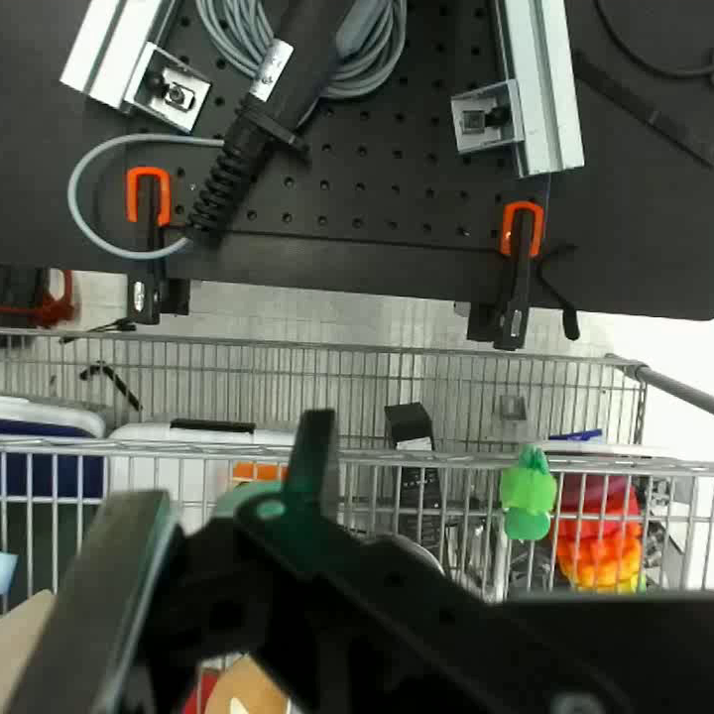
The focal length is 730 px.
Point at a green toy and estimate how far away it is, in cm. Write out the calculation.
Pixel: (527, 496)
Edges: (529, 443), (529, 540)
Size in the image = 540 - 443 = 97 px
Physical size ~ 8.0 cm
Distance = focal length * physical size / size in the image = 730 * 8.0 / 97 = 60.2 cm
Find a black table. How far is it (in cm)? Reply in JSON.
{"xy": [368, 199], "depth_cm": 54.1}
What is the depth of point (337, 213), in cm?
54.1
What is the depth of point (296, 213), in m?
0.538
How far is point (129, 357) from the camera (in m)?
1.252
